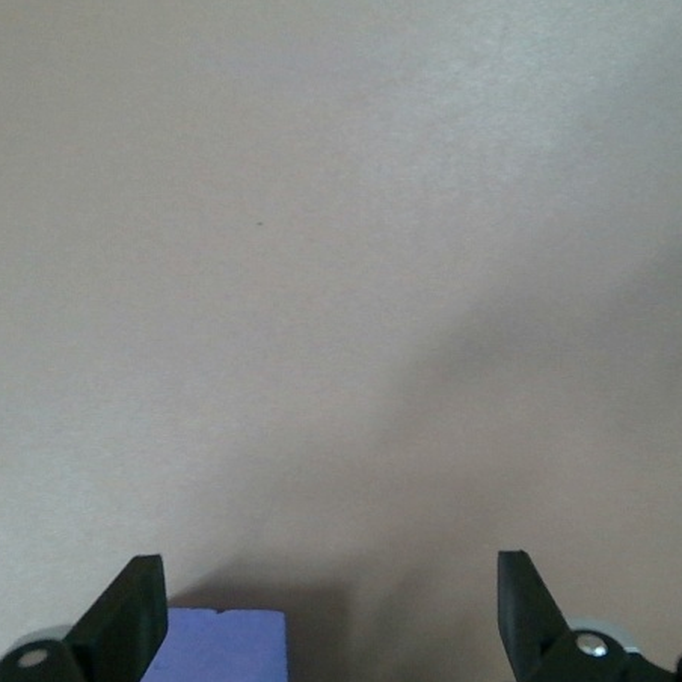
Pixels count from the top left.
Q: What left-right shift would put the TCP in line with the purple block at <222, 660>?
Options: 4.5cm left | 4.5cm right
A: 4.5cm left
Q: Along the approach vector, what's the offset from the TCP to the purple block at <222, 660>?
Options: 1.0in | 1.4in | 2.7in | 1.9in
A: 1.9in
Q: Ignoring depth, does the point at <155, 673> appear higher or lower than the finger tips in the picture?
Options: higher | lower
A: lower
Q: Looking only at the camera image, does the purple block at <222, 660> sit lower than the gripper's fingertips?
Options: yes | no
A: yes
